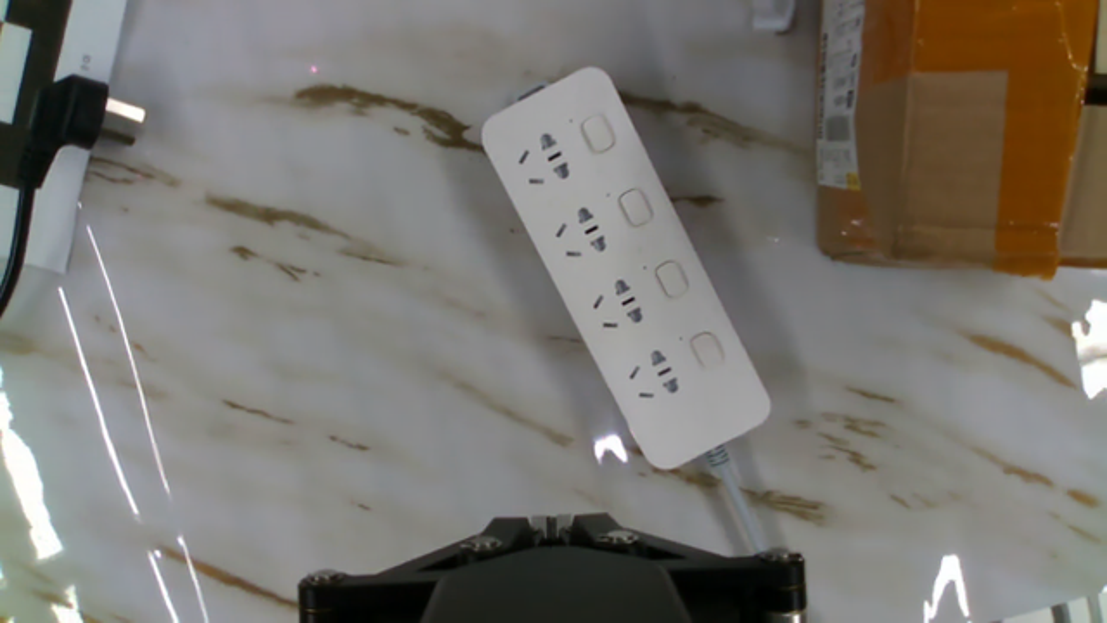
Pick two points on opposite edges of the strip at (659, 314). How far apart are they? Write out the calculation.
Actual size: about 7.4 cm
Opposite edges: (588, 350), (713, 287)
Size in the image = sqrt((713 - 588)^2 + (350 - 287)^2) = 140 px
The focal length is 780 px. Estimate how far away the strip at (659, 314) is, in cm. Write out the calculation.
Distance = focal length * actual size / size in the image = 780 * 7.4 / 140 = 41.2 cm
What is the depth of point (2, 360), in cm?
43.8
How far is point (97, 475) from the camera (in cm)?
44.6
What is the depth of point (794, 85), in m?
0.430
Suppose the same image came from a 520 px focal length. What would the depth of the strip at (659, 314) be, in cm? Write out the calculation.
Distance = focal length * actual size / size in the image = 520 * 7.4 / 140 = 27.5 cm
